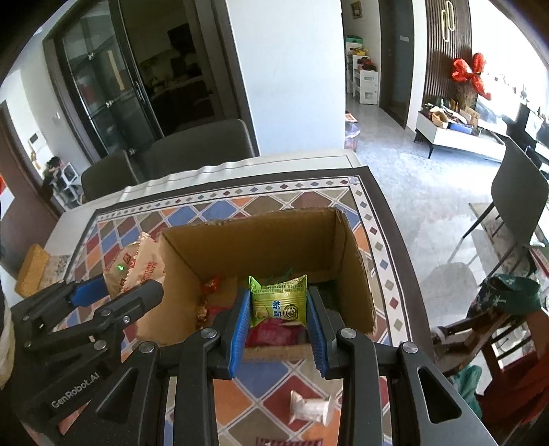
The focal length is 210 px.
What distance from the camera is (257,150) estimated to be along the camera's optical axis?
1.343 metres

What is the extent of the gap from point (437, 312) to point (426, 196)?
0.965m

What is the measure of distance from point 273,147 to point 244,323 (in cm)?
142.0

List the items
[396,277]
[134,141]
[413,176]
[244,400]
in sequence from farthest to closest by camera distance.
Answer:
[413,176] > [134,141] > [396,277] > [244,400]

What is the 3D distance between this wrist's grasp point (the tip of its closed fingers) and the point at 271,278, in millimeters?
218

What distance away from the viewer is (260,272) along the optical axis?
1.094 ft

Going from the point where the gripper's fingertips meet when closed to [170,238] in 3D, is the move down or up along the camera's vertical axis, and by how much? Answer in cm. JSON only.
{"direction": "up", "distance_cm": 3.4}

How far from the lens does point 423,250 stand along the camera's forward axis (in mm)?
1136

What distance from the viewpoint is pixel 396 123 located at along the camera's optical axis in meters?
2.220

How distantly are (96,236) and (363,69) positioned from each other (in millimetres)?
3682

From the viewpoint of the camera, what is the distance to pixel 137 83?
3.022 feet

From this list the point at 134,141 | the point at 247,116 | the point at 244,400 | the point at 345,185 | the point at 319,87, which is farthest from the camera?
the point at 134,141

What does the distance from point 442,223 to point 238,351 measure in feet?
5.578

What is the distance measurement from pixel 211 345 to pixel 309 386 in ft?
0.826

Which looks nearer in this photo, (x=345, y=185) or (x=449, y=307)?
(x=345, y=185)

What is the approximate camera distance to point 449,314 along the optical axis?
86.4 cm

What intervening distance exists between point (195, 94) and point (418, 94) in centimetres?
298.5

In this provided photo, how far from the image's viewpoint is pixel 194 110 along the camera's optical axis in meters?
2.672

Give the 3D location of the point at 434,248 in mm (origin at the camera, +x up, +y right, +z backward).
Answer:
(-82, 1045, -1124)

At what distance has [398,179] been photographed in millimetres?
1541

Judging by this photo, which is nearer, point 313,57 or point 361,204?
point 361,204

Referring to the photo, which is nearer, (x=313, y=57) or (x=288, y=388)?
(x=288, y=388)

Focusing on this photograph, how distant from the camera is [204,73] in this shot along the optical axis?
3.672ft

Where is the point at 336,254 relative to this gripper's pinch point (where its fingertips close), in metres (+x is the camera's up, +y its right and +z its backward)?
(0.012, 0.078, -0.150)

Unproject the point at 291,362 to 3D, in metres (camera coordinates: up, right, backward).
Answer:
(-0.182, 0.021, -0.266)

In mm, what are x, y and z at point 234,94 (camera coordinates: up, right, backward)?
(878, -265, -1073)

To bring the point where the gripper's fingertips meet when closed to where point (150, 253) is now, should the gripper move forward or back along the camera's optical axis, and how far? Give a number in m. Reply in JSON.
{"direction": "forward", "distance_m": 0.027}
